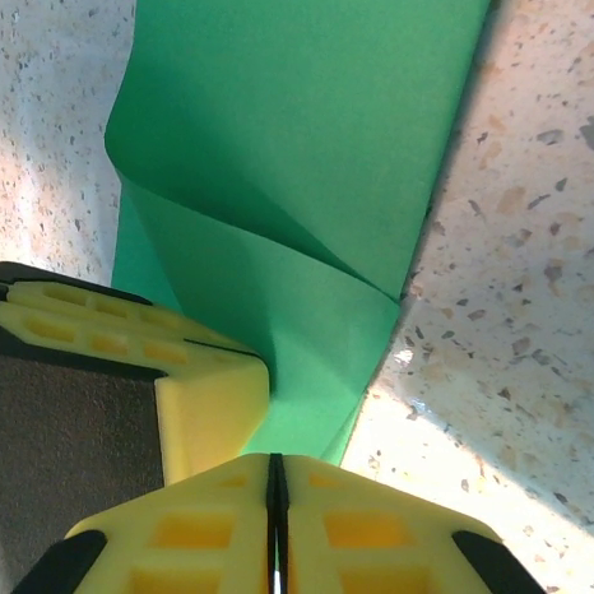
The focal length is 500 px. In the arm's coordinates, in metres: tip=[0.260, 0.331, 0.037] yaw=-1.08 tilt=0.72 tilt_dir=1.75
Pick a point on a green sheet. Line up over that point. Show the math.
Green sheet: at (277, 131)
Going straight down, the gripper lands at: (357, 419)
Offset right in the picture ≈ -0.022 m
Offset up in the picture ≈ 0.063 m
Picture right, in the arm's axes = (cos(yaw), sin(yaw)) = (cos(-1.08), sin(-1.08)) = (0.471, -0.882)
Picture up, in the arm's axes = (-sin(yaw), cos(yaw)) = (0.882, 0.471)
Move = offset right × picture right + offset up × picture up = -0.022 × (0.471, -0.882) + 0.063 × (0.882, 0.471) = (0.045, 0.049) m
Goal = tip + move = (0.260, 0.331) + (0.045, 0.049) = (0.305, 0.380) m
Length of the move = √(0.045² + 0.049²) = 0.067 m
Lined up before the move (within 0.02 m)? 0.067 ≥ 0.02, so no
